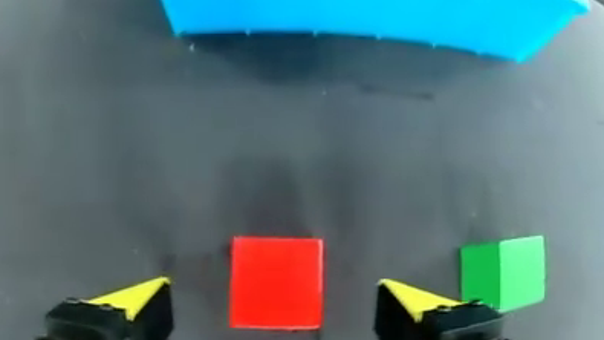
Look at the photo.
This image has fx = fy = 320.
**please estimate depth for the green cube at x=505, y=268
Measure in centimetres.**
9.9 cm

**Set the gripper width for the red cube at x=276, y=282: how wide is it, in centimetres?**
3.0 cm

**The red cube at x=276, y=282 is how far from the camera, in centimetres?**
9.7 cm

